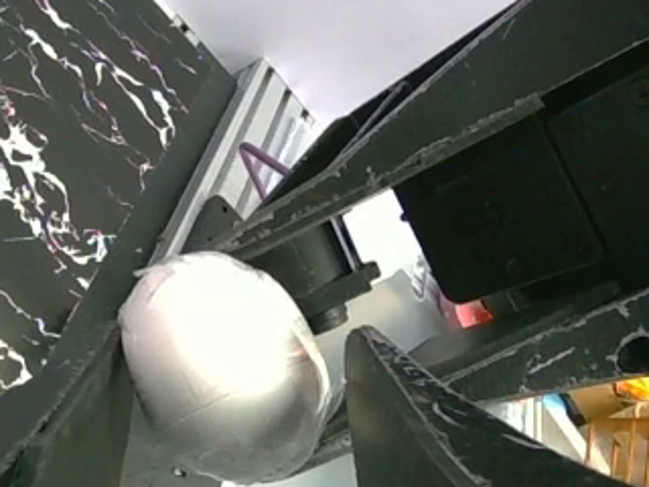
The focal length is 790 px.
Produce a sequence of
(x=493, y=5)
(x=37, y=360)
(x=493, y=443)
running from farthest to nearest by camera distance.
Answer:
1. (x=493, y=5)
2. (x=37, y=360)
3. (x=493, y=443)

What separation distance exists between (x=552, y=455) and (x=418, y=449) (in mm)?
14

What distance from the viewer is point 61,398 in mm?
100

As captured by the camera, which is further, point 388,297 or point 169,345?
point 388,297

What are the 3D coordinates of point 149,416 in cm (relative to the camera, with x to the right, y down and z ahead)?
(-3.1, 3.0, 13.5)

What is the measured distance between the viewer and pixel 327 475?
66.0 cm

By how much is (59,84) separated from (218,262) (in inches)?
18.71

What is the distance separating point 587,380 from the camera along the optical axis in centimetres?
16.2

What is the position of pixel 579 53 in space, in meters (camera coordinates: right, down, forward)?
(0.048, -0.036, 0.155)

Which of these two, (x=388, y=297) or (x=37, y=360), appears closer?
(x=37, y=360)

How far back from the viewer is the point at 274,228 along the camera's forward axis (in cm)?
16.5

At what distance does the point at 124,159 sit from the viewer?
599mm

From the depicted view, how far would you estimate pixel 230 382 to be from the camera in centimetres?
13.4

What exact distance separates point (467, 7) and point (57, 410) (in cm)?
72.0

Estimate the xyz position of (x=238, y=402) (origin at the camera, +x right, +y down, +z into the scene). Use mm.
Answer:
(-15, 27, 134)

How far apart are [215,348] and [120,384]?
17mm

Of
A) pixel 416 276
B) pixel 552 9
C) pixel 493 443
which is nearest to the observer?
pixel 493 443

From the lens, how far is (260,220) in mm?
165

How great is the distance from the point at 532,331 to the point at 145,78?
1.797ft

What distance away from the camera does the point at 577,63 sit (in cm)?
15.6

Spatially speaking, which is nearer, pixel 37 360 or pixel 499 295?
pixel 499 295

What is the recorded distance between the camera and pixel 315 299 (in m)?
0.50

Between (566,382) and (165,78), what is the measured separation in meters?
0.57
